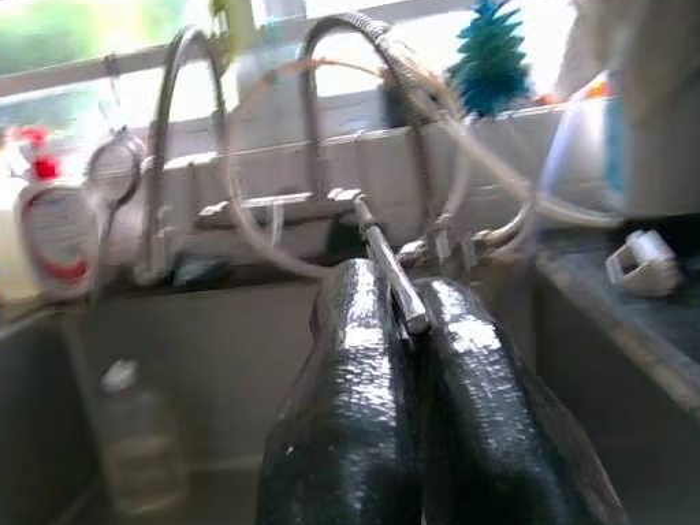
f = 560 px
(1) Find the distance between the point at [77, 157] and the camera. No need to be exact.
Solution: 24 inches
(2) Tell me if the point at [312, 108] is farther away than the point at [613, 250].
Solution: Yes
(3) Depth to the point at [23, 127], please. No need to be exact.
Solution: 24 inches
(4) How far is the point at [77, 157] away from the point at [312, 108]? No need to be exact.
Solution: 11 inches
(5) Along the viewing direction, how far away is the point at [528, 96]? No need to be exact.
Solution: 17 inches
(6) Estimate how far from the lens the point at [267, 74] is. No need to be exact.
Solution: 21 inches
